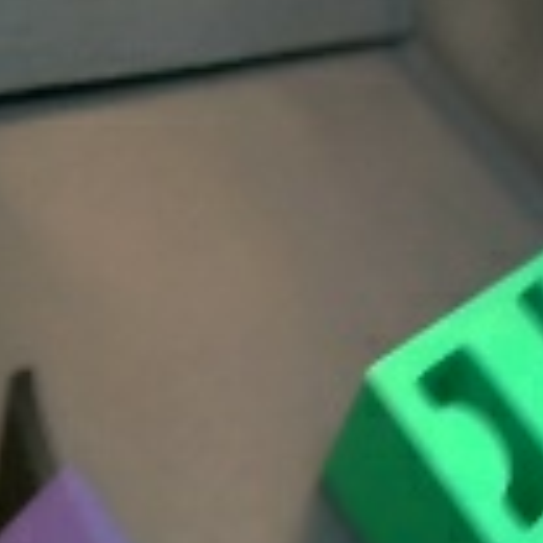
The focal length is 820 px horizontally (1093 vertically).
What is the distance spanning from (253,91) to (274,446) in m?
0.201

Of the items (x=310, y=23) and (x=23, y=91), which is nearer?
(x=23, y=91)

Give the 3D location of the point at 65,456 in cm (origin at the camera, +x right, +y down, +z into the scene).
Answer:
(-7.4, 5.0, 31.3)

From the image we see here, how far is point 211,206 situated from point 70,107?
80mm

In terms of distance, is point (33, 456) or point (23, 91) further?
point (23, 91)

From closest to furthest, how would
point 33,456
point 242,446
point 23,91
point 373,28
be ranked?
point 33,456
point 242,446
point 23,91
point 373,28

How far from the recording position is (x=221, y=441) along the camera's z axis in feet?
1.117

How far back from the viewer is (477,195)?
522 millimetres

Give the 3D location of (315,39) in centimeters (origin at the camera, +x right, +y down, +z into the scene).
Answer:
(3.0, -11.7, 54.3)

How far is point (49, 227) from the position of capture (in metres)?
0.374

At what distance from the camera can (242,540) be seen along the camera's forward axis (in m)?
0.318

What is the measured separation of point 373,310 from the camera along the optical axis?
1.379 ft

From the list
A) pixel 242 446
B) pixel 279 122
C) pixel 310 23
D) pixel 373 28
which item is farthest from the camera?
pixel 373 28

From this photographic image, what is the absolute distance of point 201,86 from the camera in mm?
479

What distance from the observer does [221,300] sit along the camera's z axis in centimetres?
38.6

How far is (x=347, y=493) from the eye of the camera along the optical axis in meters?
0.337

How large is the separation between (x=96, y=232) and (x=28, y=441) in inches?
6.30

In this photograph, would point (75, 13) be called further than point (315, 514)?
Yes

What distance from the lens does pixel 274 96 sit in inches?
19.72

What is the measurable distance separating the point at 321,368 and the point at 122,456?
0.338ft

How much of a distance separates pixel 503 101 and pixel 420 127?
0.249ft

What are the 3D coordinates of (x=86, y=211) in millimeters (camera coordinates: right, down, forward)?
(-83, -21, 388)

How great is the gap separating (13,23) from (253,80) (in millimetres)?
147
